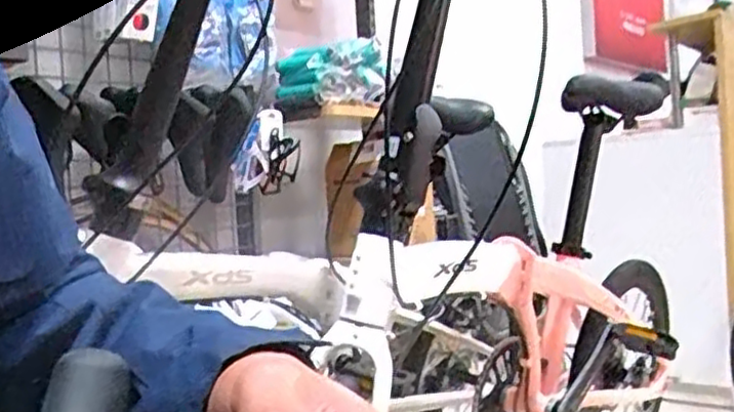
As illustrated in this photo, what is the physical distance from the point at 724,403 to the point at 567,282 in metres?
0.747

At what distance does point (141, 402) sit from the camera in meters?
0.337

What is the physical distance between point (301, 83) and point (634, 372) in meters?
0.933

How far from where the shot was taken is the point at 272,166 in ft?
5.668

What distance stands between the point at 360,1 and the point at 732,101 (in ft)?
3.227

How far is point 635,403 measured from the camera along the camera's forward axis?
1.465 meters

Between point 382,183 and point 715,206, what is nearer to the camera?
point 382,183

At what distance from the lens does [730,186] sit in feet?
6.176

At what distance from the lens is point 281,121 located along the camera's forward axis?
171.4 cm

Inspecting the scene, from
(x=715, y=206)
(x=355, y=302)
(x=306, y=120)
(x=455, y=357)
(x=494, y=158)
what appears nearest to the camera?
(x=355, y=302)

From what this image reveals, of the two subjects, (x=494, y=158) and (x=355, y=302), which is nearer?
(x=355, y=302)

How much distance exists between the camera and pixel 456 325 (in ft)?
4.435

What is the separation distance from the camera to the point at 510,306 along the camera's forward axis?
1.093 m

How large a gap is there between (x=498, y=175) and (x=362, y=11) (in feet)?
2.751

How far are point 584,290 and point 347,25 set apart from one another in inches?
44.67

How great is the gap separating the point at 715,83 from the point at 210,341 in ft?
5.695

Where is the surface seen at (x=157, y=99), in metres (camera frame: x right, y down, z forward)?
(-0.220, -0.111, 0.784)

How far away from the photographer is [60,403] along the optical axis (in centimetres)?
30.9

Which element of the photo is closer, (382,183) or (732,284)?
(382,183)

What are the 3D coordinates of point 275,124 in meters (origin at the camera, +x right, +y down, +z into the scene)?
(-0.211, -0.187, 1.716)

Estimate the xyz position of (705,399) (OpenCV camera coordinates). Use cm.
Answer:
(80.2, 45.8, 177.0)

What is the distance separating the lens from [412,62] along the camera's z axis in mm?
771

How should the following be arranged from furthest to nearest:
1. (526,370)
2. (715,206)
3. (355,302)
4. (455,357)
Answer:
(715,206) → (455,357) → (526,370) → (355,302)
